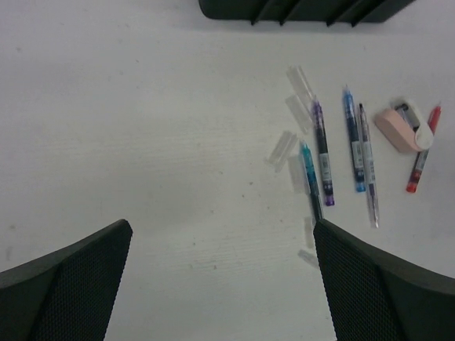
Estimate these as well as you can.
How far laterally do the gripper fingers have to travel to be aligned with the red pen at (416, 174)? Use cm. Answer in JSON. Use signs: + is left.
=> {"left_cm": -22.9}
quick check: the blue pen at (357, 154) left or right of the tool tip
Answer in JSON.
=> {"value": "right"}
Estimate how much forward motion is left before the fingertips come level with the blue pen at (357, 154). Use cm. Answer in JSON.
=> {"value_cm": 17.8}
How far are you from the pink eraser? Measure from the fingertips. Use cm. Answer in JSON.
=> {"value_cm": 28.4}
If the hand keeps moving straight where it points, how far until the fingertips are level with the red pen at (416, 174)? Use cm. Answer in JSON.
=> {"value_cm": 17.8}
